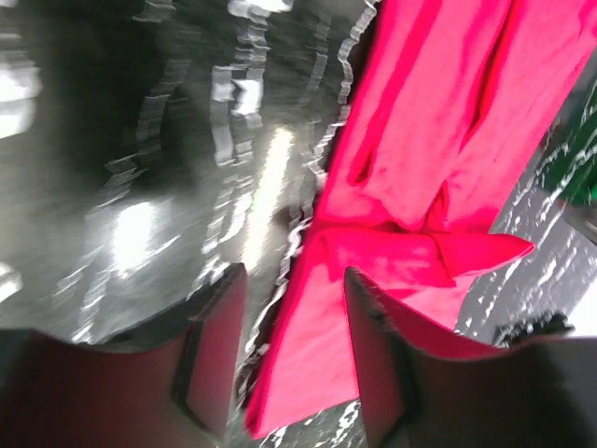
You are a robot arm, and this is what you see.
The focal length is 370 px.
teleop check: sideways distance from claw to the red cloth seen at [467, 81]? Roughly is fine. Write numbers in words.
Right: ten centimetres
How far should the end effector advance along its axis to be level with the red cloth seen at [467, 81]? Roughly is fine. Write numbers in words.
Twelve centimetres
